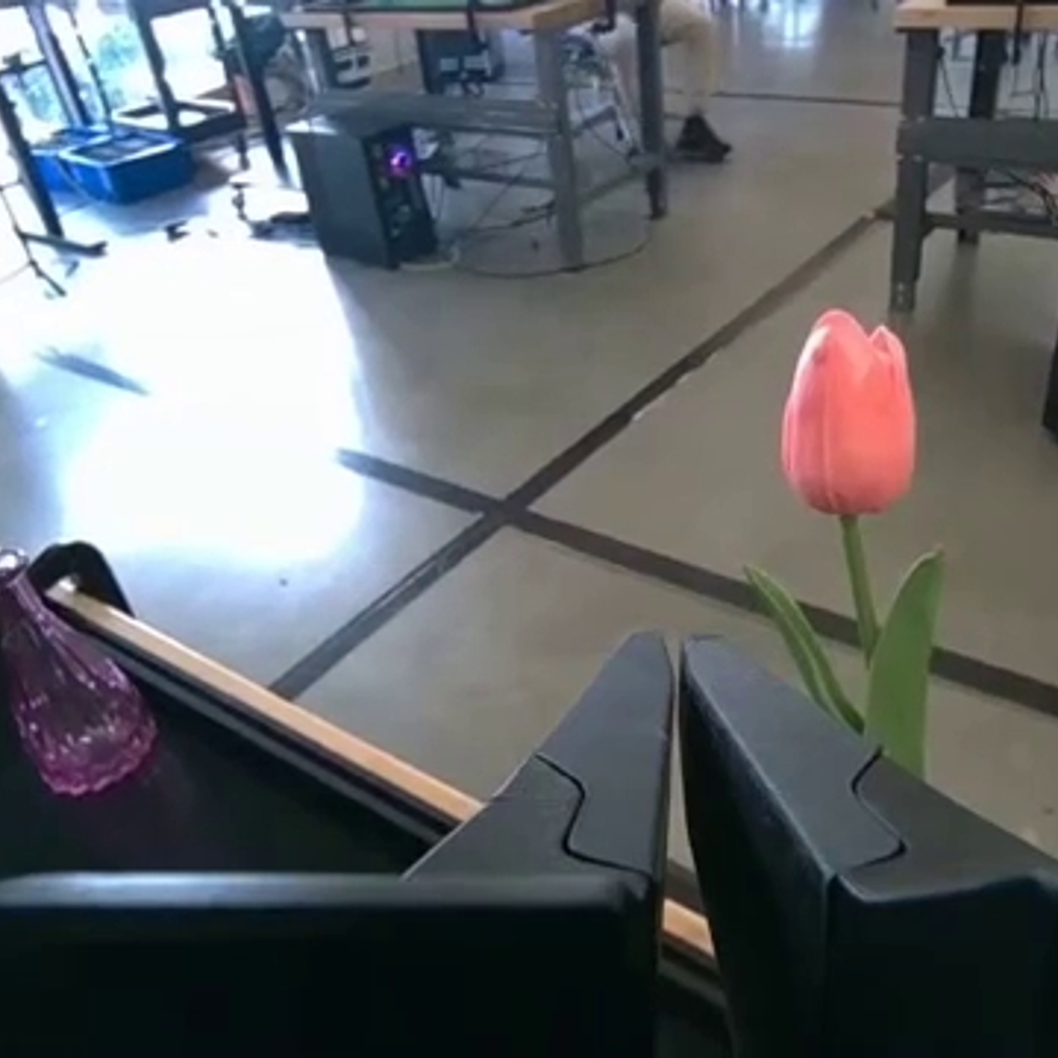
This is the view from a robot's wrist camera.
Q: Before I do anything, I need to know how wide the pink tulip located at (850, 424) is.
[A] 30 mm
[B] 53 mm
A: [A]
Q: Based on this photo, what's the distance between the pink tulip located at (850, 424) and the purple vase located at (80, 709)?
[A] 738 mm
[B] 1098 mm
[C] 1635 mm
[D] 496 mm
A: [D]
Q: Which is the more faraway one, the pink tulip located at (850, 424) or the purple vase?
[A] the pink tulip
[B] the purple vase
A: [B]
